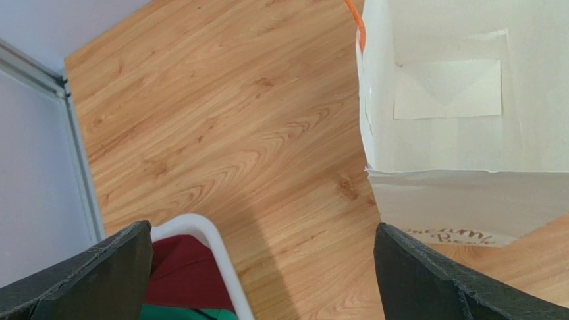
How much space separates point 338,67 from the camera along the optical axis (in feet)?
1.780

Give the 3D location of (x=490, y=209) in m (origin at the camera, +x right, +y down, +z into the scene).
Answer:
(0.128, 0.031, 0.269)

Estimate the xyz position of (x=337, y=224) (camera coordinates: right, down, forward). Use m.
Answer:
(0.059, 0.073, 0.483)

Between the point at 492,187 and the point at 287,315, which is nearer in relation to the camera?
the point at 492,187

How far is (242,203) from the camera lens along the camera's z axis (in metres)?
0.527

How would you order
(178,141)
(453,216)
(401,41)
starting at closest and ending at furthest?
(453,216), (401,41), (178,141)

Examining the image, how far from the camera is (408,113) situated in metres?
0.497

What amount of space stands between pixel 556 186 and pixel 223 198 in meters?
0.389

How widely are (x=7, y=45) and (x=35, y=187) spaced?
9.19 inches

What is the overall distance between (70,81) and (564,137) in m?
0.674

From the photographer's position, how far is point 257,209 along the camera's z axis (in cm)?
51.8

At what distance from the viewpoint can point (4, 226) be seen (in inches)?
19.64

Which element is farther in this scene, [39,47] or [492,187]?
[39,47]

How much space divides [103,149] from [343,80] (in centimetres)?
36.0

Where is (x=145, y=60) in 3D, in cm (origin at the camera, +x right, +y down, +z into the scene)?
(-21.1, -15.0, 64.6)

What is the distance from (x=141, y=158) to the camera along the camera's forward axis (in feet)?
1.949

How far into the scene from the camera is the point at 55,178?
2.061 ft

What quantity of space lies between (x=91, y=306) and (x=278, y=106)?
47.1cm

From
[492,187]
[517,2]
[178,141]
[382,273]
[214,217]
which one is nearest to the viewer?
[382,273]

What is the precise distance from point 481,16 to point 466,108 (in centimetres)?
10.1

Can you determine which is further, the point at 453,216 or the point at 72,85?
the point at 72,85

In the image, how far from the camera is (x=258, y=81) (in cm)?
57.3

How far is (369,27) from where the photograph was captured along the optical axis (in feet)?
0.829
